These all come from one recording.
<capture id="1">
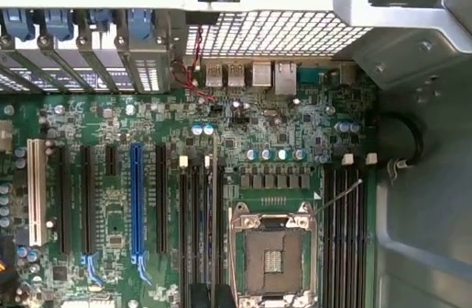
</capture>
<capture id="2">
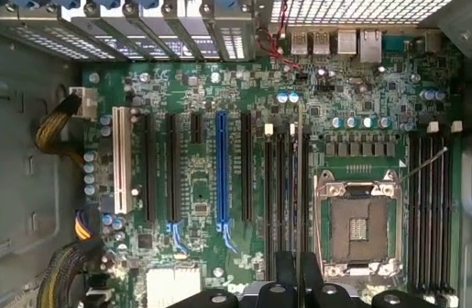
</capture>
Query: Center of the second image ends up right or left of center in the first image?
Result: left
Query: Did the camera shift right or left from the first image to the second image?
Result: left
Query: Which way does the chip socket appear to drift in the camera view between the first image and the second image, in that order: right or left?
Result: right
